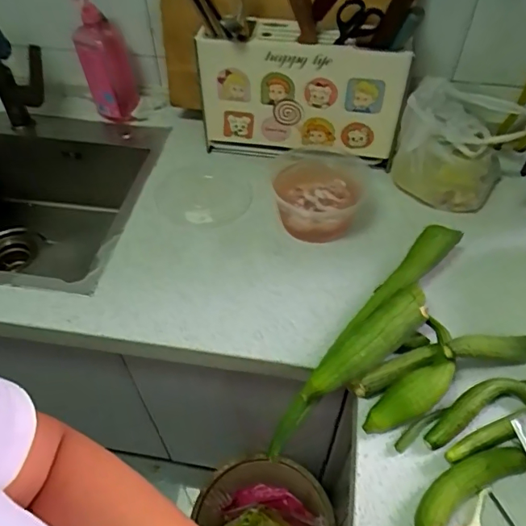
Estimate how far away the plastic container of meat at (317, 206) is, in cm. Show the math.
Opposite edges: (273, 189), (363, 189)
Physical size ≈ 15.5 cm
Size in pixels = 363 - 273 = 90 px
Focal length ≈ 480 px
Distance = focal length × physical size / size in pixels = 480 × 15.5 / 90 = 82.7 cm
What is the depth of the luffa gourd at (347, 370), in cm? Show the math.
Opposite edges: (271, 440), (425, 298)
Physical size ≈ 27.0 cm
Size in pixels = √((425 - 271)² + (440 - 298)²) = 209 px
Distance = focal length × physical size / size in pixels = 480 × 27.0 / 209 = 62.0 cm
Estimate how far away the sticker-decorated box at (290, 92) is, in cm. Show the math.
Opposite edges: (198, 74), (405, 92)
Physical size ≈ 37.8 cm
Size in pixels = √((405 - 198)² + (92 - 74)²) = 208 px
Distance = focal length × physical size / size in pixels = 480 × 37.8 / 208 = 87.2 cm
